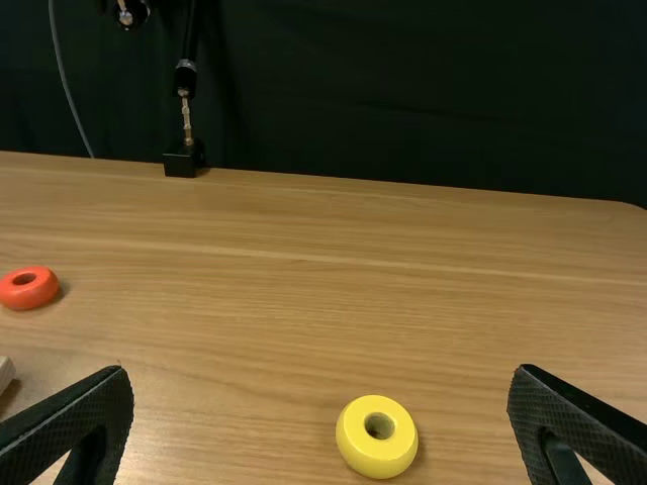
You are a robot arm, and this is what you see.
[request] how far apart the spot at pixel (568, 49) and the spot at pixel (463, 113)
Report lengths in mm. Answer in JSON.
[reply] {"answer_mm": 167}
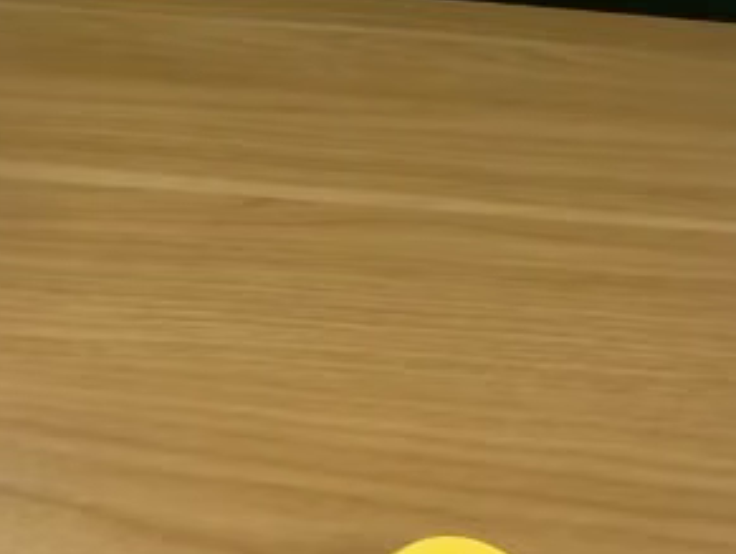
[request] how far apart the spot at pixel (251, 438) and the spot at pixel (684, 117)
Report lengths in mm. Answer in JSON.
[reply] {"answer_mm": 308}
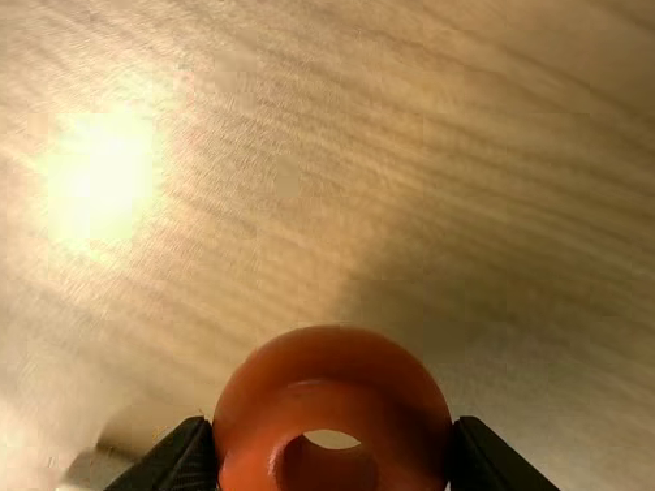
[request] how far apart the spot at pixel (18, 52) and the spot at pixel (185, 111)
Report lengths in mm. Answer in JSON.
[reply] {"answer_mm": 42}
